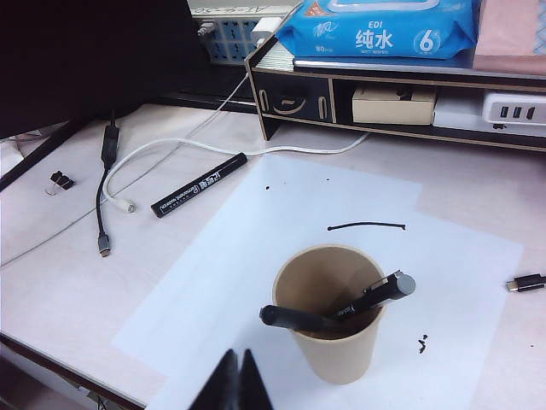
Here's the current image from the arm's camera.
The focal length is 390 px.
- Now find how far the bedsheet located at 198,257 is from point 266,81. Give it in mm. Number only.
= not visible
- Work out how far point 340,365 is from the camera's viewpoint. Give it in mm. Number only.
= 268
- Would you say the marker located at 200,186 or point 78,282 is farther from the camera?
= marker located at 200,186
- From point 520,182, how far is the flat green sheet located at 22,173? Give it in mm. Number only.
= no flat green sheet in view
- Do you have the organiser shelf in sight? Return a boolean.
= true
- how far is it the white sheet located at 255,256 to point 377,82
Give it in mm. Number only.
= 249
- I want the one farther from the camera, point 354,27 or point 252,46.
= point 252,46
